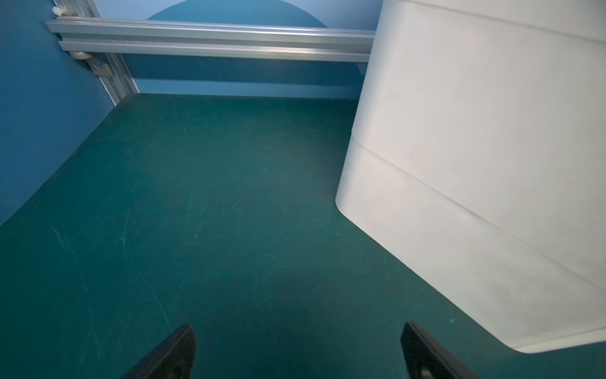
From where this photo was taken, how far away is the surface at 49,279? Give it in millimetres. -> Around 167mm.
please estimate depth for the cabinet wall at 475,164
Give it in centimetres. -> I'd say 10.5cm.
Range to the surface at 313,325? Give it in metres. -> The depth is 0.149m.
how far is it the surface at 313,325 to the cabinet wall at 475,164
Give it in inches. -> I get 5.3in.
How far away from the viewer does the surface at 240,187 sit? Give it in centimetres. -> I'd estimate 22.9cm.
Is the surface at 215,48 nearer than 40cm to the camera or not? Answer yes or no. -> Yes
